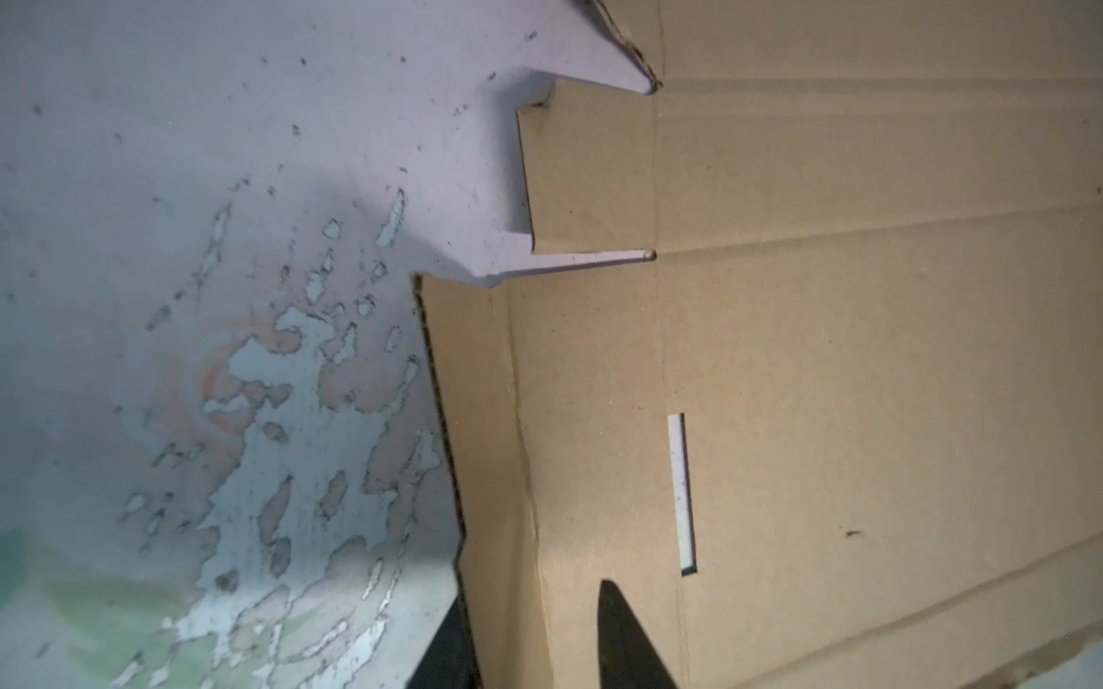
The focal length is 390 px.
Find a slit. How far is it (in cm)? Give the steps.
Position in the image: (675, 422)
Edges: (675, 414), (689, 574)
Size in pixels = √((689 − 675)² + (574 − 414)²) = 161 px
True size ≈ 5.6 cm
Distance = focal length × true size ÷ size in pixels = 390 × 5.6 ÷ 161 = 13.6 cm
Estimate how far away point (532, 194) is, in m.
0.12
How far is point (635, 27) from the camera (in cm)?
12.3
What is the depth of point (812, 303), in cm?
14.5
